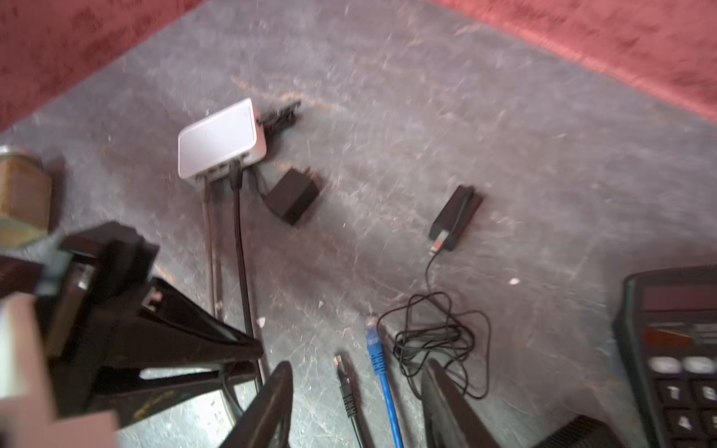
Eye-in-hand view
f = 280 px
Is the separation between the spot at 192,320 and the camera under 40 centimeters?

Yes.

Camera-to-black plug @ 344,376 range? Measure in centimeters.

About 23 centimeters.

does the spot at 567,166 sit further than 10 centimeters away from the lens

Yes.

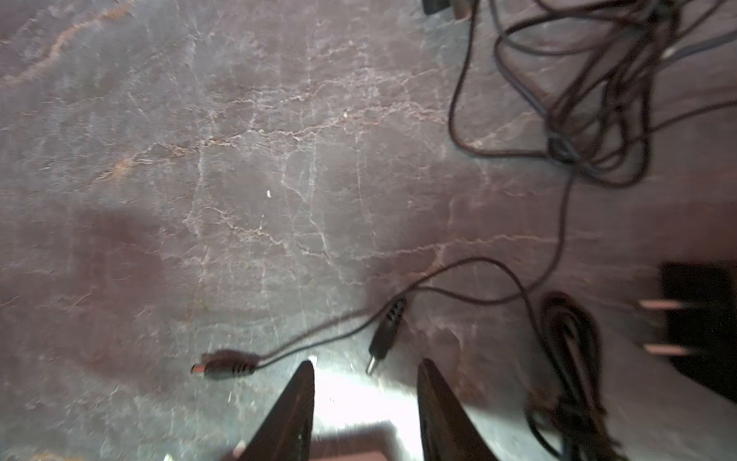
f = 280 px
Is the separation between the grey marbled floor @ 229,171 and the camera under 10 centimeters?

No.

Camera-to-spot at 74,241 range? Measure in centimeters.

About 18 centimeters.

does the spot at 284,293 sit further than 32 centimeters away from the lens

No.

